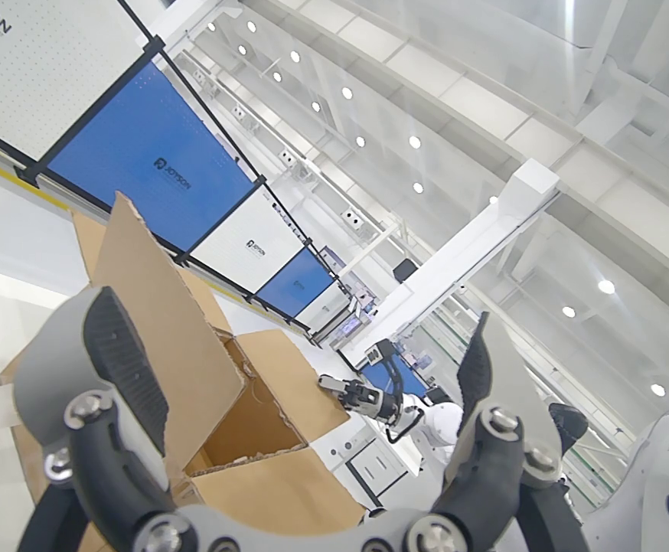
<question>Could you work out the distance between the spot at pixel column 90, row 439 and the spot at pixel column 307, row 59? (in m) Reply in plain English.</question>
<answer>Straight-line distance, the spot at pixel column 90, row 439 to the spot at pixel column 307, row 59: 8.13 m.</answer>
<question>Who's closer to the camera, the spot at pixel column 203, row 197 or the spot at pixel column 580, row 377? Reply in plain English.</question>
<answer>Depth-wise, of the spot at pixel column 203, row 197 and the spot at pixel column 580, row 377, the nearer is the spot at pixel column 203, row 197.</answer>
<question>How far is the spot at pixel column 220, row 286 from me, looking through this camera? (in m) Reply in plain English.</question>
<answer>The spot at pixel column 220, row 286 is at a depth of 4.15 m.</answer>
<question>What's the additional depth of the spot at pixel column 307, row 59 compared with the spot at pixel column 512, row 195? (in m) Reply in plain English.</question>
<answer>Relative to the spot at pixel column 512, row 195, the spot at pixel column 307, row 59 is further back by 1.94 m.</answer>
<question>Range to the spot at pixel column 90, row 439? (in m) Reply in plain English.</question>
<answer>In this image, the depth of the spot at pixel column 90, row 439 is roughly 0.06 m.</answer>
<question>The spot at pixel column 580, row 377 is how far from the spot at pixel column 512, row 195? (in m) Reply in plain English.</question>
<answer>The actual distance between the spot at pixel column 512, row 195 and the spot at pixel column 580, row 377 is close to 3.61 m.</answer>
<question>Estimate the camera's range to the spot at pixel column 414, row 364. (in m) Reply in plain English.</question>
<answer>The spot at pixel column 414, row 364 sits 6.98 m from the camera.</answer>
